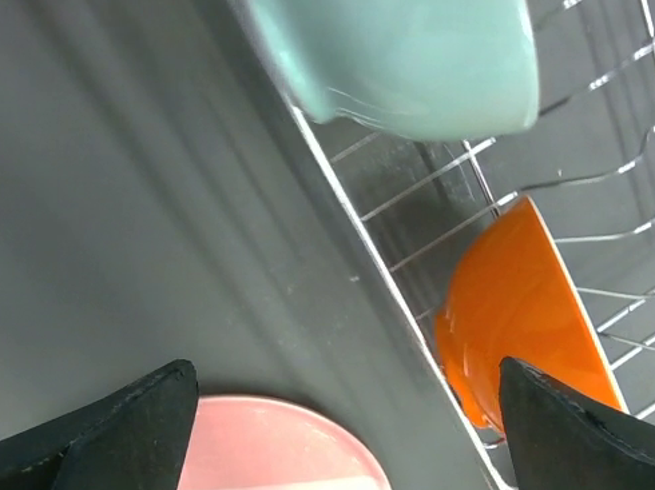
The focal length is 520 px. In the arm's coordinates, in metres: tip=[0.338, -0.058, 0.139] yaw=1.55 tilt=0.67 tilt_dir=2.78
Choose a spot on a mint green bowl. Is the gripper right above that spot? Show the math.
Mint green bowl: pixel (413, 60)
Spot straight below the gripper: (286, 287)
Offset right in the picture ≈ 0.017 m
Offset up in the picture ≈ 0.082 m
Picture right, in the arm's axes = (cos(yaw), sin(yaw)) = (cos(1.55), sin(1.55)) = (0.021, 1.000)
Picture up, in the arm's axes = (-sin(yaw), cos(yaw)) = (-1.000, 0.021)
Move = offset right · picture right + offset up · picture up = 0.017 · (0.021, 1.000) + 0.082 · (-1.000, 0.021) = (-0.082, 0.019) m
New position = tip + move = (0.338, -0.058) + (-0.082, 0.019) = (0.256, -0.039) m
Distance to move = √((-0.082)² + 0.019²) = 0.084 m
Lined up (within 0.02 m)? 0.084 ≥ 0.02, so no
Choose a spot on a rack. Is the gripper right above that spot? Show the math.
Rack: pixel (639, 160)
Spot straight below the gripper: (286, 287)
Offset right in the picture ≈ 0.206 m
Offset up in the picture ≈ 0.062 m
Picture right, in the arm's axes = (cos(yaw), sin(yaw)) = (cos(1.55), sin(1.55)) = (0.021, 1.000)
Picture up, in the arm's axes = (-sin(yaw), cos(yaw)) = (-1.000, 0.021)
Move = offset right · picture right + offset up · picture up = 0.206 · (0.021, 1.000) + 0.062 · (-1.000, 0.021) = (-0.058, 0.207) m
New position = tip + move = (0.338, -0.058) + (-0.058, 0.207) = (0.280, 0.149) m
Distance to move = √((-0.058)² + 0.207²) = 0.215 m
Lined up (within 0.02 m)? 0.215 ≥ 0.02, so no
